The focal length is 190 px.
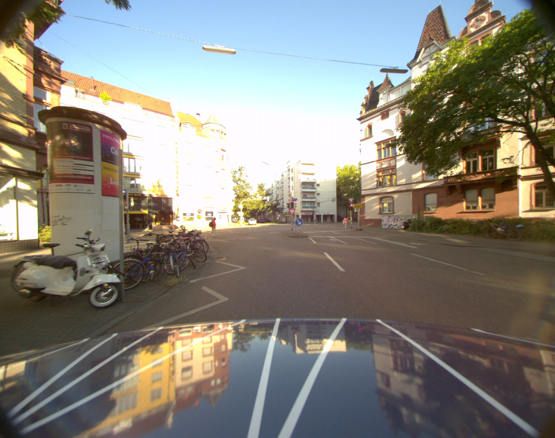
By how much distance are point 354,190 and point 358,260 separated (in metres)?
66.9

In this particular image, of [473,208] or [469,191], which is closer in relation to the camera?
[469,191]

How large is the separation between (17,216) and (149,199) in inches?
884

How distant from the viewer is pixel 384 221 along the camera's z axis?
23558 millimetres

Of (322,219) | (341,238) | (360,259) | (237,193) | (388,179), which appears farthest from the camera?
(237,193)

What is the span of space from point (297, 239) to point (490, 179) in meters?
20.0

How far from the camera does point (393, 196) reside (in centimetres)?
2685

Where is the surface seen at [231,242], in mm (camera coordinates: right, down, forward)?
(-3290, 1478, 13511)

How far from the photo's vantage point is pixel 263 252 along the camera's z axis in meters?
9.74

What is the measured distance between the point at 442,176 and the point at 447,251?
17966 millimetres

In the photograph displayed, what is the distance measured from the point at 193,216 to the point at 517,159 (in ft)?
142

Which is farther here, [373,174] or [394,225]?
[373,174]

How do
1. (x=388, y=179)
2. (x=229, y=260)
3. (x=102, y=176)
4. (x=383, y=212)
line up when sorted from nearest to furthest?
(x=102, y=176)
(x=229, y=260)
(x=388, y=179)
(x=383, y=212)

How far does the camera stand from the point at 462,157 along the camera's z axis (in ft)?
68.7

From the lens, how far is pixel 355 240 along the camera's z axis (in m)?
13.6

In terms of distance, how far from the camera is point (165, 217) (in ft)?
110

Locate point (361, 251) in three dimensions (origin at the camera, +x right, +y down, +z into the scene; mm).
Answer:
(3951, 1449, 9331)

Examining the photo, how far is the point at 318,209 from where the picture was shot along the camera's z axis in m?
58.6

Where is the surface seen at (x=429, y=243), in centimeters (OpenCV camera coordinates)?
(929, 135, 1203)

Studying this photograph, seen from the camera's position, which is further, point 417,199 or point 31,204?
point 417,199

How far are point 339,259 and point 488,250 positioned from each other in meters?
7.74

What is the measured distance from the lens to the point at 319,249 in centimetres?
970

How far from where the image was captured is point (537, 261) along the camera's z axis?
24.0ft
